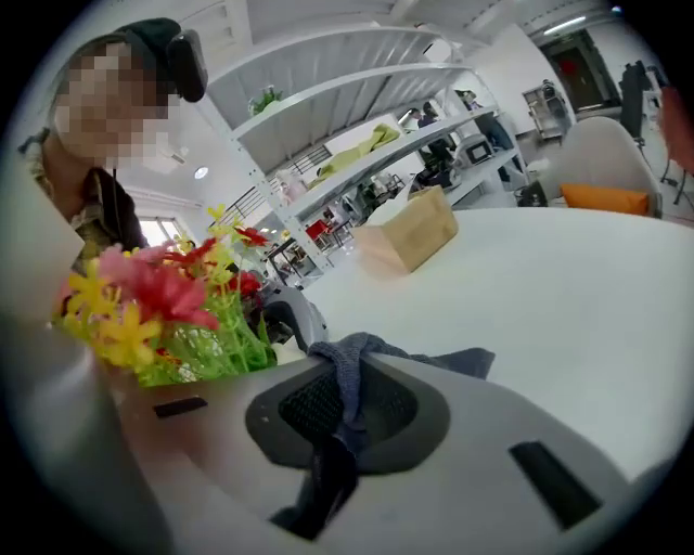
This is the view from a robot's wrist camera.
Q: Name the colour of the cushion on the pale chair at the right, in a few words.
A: Orange
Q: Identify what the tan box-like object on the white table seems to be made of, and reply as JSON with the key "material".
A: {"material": "paper or cardboard"}
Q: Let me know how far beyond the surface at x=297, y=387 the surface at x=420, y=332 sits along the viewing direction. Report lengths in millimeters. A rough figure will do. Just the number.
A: 84
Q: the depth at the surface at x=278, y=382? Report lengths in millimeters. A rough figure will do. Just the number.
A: 65
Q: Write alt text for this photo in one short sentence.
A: A fisheye view of a workspace with a white table, bright flowers, a dark cloth and a person standing at the left.
